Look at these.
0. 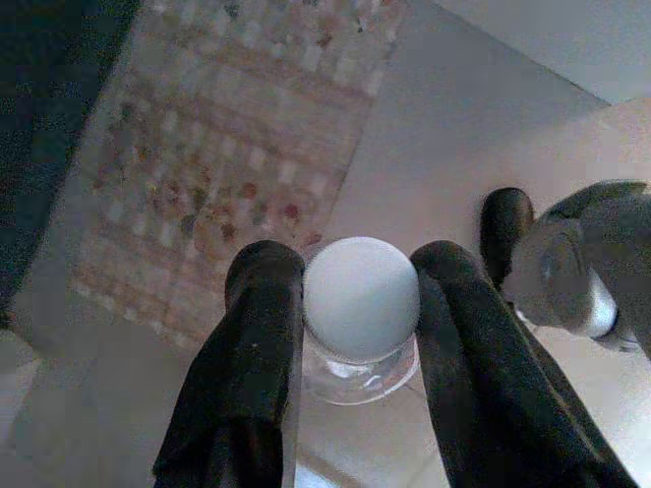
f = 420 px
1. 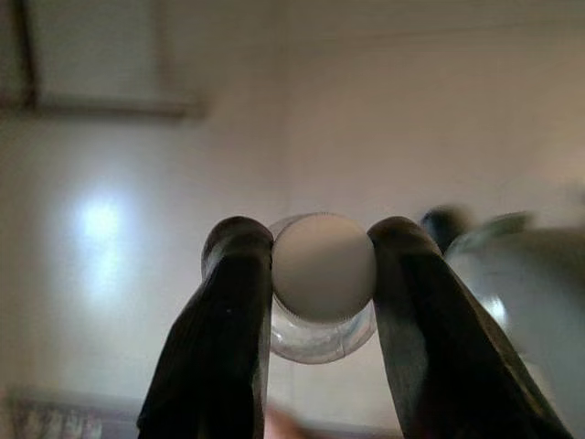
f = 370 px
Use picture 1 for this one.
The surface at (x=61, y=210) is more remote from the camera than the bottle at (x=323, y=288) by seventy-three centimetres.
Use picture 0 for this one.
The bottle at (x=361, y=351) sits nine centimetres from the camera.
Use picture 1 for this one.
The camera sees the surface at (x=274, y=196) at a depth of sixty-five centimetres.
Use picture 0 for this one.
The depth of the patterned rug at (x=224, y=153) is sixty-seven centimetres.
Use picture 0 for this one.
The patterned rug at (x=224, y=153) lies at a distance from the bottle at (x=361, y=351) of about sixty-three centimetres.
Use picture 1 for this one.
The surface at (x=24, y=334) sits eighty-six centimetres from the camera.
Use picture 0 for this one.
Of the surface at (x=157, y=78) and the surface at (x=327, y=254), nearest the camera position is the surface at (x=327, y=254).
